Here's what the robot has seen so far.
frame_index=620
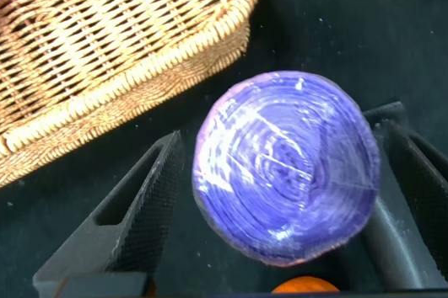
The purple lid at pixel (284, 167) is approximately 63mm in width.
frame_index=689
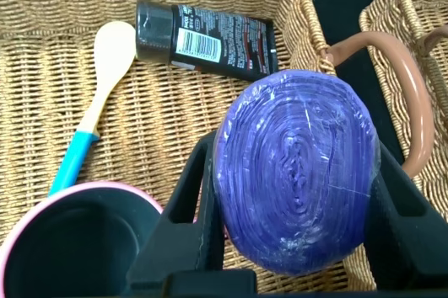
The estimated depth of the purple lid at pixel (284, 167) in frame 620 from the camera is 85mm.
